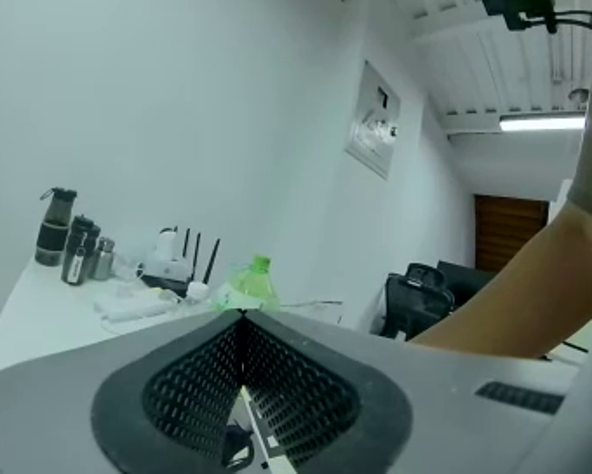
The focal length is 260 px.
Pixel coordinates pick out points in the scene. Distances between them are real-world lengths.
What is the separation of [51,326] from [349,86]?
1594 millimetres

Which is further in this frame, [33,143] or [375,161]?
[375,161]

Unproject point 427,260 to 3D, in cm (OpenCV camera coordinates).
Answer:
(157.7, 31.4, 315.7)

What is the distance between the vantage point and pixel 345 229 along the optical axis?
145.1 centimetres

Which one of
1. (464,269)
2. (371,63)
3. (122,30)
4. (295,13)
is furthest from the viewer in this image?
(464,269)

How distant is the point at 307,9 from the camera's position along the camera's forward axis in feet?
4.034

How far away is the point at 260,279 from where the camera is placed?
1.468 ft

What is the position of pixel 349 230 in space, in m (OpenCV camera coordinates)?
(0.293, -0.030, 1.478)

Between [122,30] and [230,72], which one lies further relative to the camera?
[230,72]

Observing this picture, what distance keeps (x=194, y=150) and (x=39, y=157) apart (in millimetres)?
609

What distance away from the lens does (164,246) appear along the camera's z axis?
86.6cm

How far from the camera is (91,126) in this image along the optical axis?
70.4 cm

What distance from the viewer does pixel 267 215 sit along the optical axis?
1.337 metres

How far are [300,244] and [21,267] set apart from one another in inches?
47.52

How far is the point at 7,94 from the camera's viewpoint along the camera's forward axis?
1.533 ft

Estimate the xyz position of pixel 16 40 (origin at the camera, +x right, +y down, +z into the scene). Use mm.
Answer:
(-940, -638, 416)

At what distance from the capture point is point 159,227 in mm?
979

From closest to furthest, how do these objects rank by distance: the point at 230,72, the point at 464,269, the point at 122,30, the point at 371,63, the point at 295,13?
the point at 122,30
the point at 230,72
the point at 295,13
the point at 371,63
the point at 464,269

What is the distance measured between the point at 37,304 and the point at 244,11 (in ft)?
4.744

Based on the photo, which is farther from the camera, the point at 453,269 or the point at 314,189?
the point at 453,269

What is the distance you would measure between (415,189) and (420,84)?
3.403ft

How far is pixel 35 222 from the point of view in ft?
2.153

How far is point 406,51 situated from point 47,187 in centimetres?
237.4
